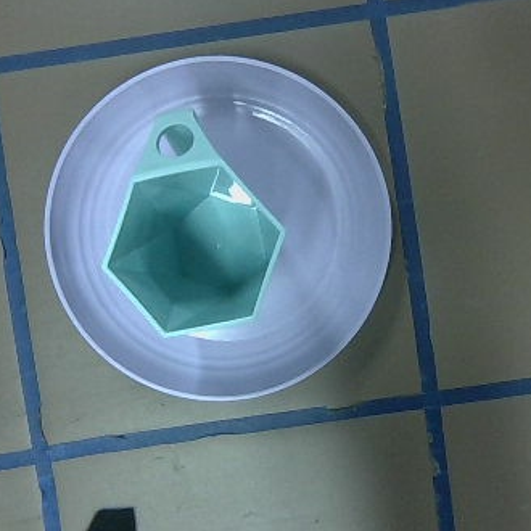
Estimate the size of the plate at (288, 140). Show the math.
Actual size ≈ 20.0 cm
Opposite edges: (45, 228), (390, 228)
Apparent size = 390 - 45 = 345 px
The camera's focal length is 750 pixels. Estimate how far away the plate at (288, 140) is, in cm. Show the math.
Distance from the camera = focal length × actual size / apparent size = 750 × 20.0 / 345 = 43.5 cm
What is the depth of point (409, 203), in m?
0.455
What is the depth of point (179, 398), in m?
0.461
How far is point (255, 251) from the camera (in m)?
0.452
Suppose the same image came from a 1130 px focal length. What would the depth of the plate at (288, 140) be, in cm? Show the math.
Distance from the camera = focal length × actual size / apparent size = 1130 × 20.0 / 345 = 65.5 cm
